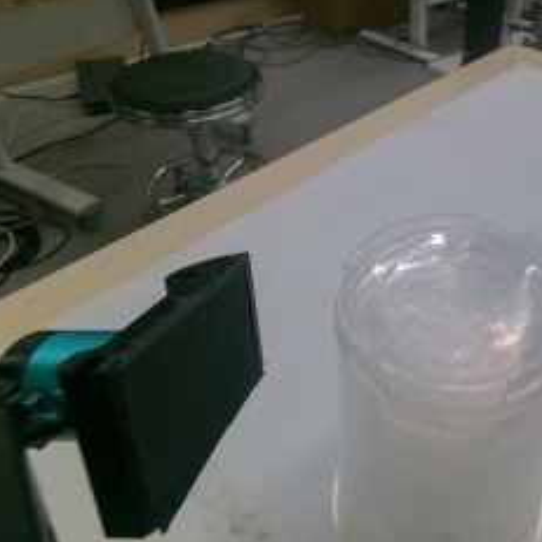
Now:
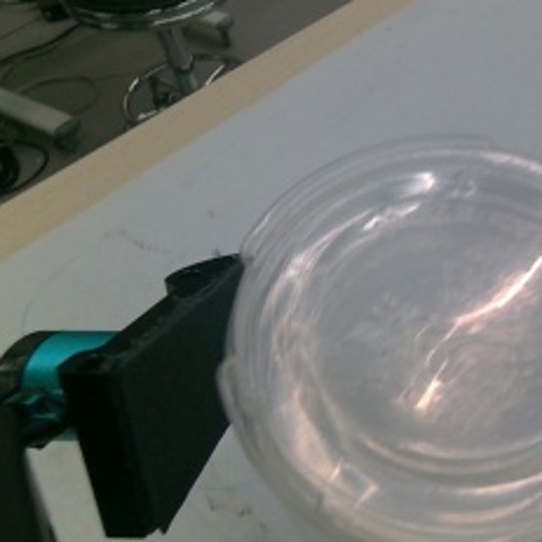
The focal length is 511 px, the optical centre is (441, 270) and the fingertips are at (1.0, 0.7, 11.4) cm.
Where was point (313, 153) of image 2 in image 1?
[333, 237]
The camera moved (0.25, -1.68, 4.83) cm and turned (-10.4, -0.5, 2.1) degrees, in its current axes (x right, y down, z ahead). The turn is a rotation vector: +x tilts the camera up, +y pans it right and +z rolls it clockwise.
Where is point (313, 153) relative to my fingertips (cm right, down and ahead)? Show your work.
Same point in image 1: (333, 237)
Lens distortion: small
With the camera's turn undone = (333, 237) rotated by (10.4, 0.5, -2.1) degrees = (332, 146)
Parallax in x = 332 - 313 = 19 px
Pixels from centre = 332 - 441 = -109 px
Depth = (focal length · move right - pixels from centre · move ahead) / parallax = (511 · 0.25 - (-109) · 4.83) / 19 = (127.75 - (-526.47)) / 19 = 654.22 / 19 = 34.4 cm
Right of the camera = (x - centre x) · depth / focal length = (313 - 441) · 34.4 / 511 = -8.6 cm
Down from the camera = (y - centre y) · depth / focal length = (153 - 270) · 34.4 / 511 = -7.9 cm
From the fingertips = (right, down, depth) - fingertips = (-8.6, -7.9, 34.4) - (1.0, 0.7, 11.4) = (-9.6, -8.6, 23.0) cm
Between the fingers? no
